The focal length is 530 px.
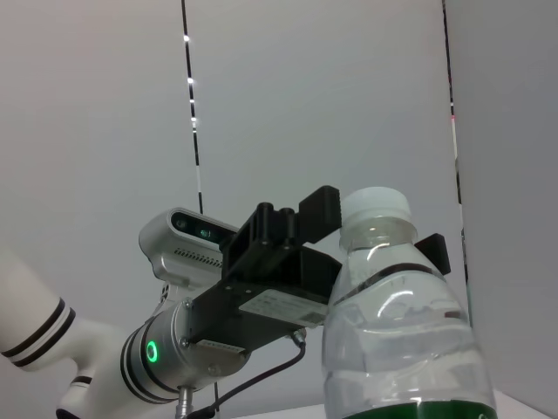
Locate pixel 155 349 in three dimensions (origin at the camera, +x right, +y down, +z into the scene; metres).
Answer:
(-0.090, 0.097, 0.369)

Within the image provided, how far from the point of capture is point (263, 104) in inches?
30.61

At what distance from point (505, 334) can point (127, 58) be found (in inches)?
26.02

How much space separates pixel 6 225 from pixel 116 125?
0.648 feet

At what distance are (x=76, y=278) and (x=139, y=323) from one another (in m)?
0.106

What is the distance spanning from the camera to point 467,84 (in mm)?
795

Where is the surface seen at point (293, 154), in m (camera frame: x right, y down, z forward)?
(0.013, -0.083, 0.786)

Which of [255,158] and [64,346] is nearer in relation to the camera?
[64,346]

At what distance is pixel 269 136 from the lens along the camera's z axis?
77.9cm

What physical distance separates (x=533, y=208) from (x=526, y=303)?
0.428 feet

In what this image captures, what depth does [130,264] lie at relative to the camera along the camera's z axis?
29.29 inches

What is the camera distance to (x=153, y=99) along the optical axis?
2.456 feet

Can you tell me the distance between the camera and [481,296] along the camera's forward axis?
2.655 feet

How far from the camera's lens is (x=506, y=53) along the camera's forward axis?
70.3 centimetres

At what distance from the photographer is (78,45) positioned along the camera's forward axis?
731 mm

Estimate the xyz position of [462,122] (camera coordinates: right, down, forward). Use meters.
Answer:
(0.273, -0.135, 0.818)

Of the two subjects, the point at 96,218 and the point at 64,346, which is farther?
the point at 96,218

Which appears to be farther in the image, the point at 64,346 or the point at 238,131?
the point at 238,131

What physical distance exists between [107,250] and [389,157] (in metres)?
0.436

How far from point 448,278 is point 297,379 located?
11.12 inches

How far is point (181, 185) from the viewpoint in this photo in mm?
756
